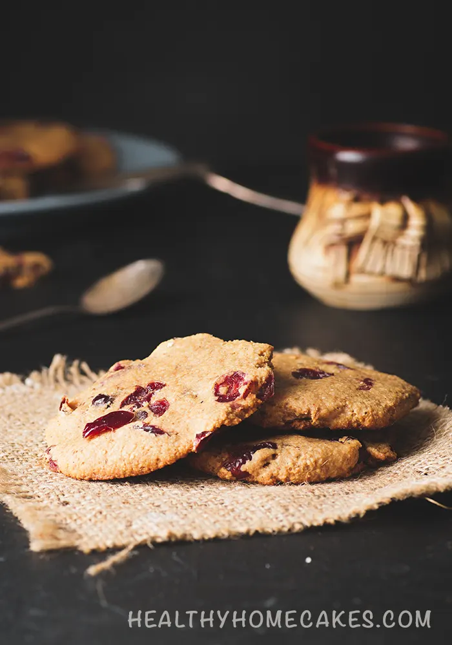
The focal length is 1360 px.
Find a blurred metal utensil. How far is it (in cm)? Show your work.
Pixel: (192, 173)
Edges: (68, 186), (303, 204)
Size in pixels = √((303 − 68)² + (204 − 186)²) = 236 px
Real size ≈ 13.4 cm
Distance from the camera = focal length × real size / size in pixels = 1360 × 13.4 / 236 = 77.2 cm
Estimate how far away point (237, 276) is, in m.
0.704
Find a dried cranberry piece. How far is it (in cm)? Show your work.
Pixel: (244, 458)
Edges: (228, 470), (272, 441)
Size in pixels = √((272 − 228)² + (470 − 441)²) = 53 px
Real size ≈ 1.8 cm
Distance from the camera = focal length × real size / size in pixels = 1360 × 1.8 / 53 = 46.2 cm
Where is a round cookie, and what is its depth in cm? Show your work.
Pixel: (158, 407)
Edges: (48, 457), (270, 355)
Size in pixels = √((270 − 48)² + (457 − 355)²) = 244 px
Real size ≈ 8.4 cm
Distance from the camera = focal length × real size / size in pixels = 1360 × 8.4 / 244 = 46.8 cm
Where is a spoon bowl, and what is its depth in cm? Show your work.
Pixel: (123, 287)
Edges: (82, 308), (163, 266)
Size in pixels = √((163 − 82)² + (308 − 266)²) = 91 px
Real size ≈ 4.4 cm
Distance from the camera = focal length × real size / size in pixels = 1360 × 4.4 / 91 = 65.8 cm
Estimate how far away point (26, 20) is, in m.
0.962
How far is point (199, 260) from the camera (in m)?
0.733
